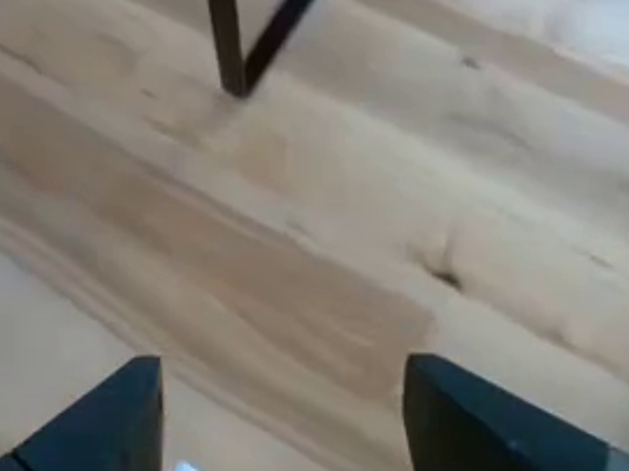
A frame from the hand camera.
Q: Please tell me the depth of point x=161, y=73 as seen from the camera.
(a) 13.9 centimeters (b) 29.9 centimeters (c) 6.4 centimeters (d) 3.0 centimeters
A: b
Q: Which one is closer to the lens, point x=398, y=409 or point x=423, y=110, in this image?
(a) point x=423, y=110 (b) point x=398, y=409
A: b
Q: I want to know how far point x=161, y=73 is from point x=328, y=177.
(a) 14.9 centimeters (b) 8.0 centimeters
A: b
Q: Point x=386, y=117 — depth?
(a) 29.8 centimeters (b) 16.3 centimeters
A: a
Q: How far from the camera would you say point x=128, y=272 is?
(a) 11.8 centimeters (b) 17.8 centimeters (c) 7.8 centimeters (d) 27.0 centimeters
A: d
